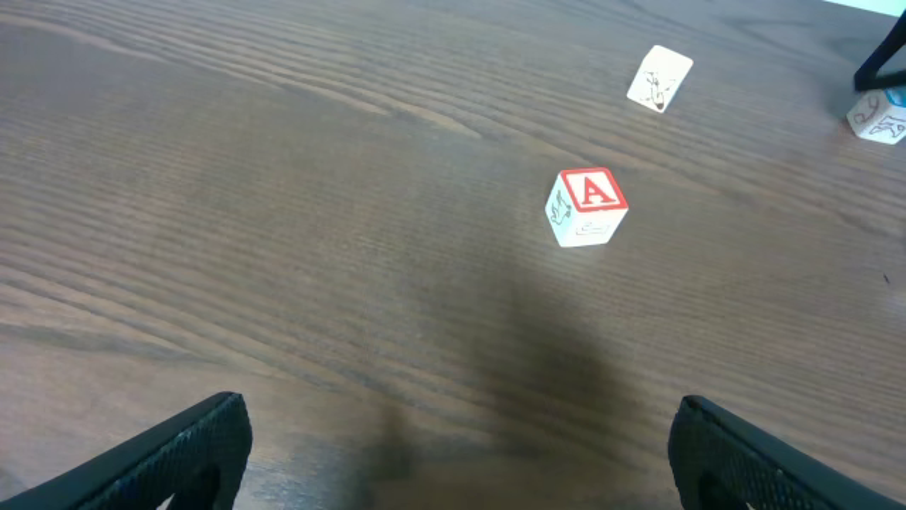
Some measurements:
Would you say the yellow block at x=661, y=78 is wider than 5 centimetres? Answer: No
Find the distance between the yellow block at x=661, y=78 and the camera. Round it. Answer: 0.32 metres
